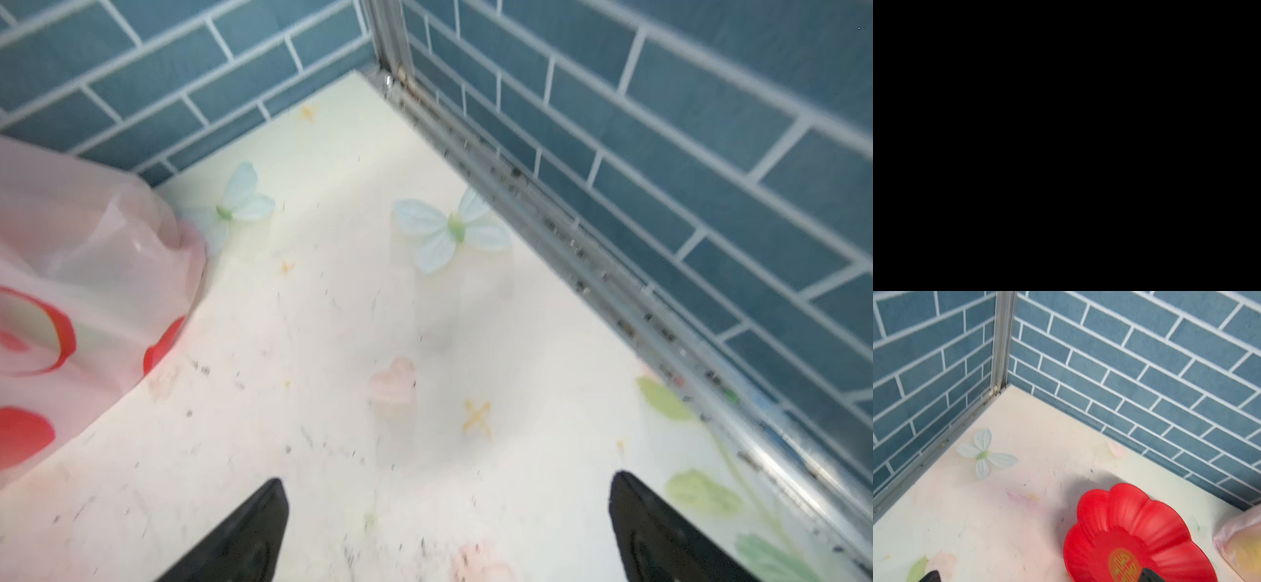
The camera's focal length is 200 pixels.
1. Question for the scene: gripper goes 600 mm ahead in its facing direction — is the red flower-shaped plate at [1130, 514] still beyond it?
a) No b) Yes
a)
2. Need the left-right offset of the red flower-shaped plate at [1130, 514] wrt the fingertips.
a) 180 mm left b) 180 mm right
b)
